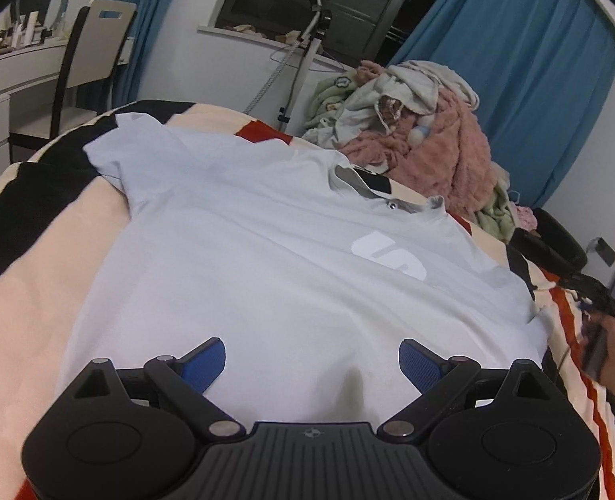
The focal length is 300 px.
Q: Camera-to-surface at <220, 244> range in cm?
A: 25.3 cm.
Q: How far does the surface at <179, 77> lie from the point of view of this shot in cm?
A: 133.3 cm.
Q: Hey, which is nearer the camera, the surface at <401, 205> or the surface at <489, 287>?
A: The surface at <489, 287>.
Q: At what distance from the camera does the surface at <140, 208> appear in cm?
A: 24.3 cm.
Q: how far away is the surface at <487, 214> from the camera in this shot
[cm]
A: 116.2 cm.
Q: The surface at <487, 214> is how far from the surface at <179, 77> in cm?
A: 171.7 cm.
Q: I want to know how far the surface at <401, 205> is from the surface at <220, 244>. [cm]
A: 33.8 cm.
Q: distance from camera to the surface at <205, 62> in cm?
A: 130.0 cm.
